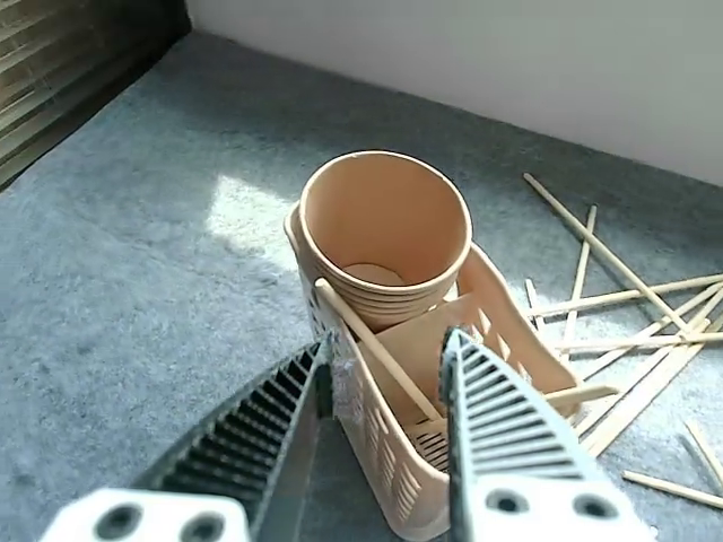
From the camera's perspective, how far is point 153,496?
76mm

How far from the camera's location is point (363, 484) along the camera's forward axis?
31.6 centimetres

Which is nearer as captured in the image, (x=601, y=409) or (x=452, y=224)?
(x=452, y=224)

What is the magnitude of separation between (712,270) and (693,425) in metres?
0.135

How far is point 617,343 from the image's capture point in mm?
368

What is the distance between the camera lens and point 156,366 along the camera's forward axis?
357 mm

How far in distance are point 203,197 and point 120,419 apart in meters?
0.193

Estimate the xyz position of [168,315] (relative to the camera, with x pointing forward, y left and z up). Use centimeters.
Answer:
(37.8, 14.2, -3.3)

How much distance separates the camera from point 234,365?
1.173ft

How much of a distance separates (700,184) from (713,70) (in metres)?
0.096

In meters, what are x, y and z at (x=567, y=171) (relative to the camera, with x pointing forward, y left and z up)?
(0.460, -0.185, 0.089)

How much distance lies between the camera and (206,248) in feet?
1.347

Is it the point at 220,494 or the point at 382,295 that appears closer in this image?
the point at 220,494

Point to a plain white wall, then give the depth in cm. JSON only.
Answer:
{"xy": [508, 68], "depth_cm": 48.7}

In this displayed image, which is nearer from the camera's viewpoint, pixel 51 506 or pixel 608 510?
pixel 608 510

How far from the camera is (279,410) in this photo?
103mm

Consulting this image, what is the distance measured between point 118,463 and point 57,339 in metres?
0.107

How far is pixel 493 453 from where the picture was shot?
0.088 m
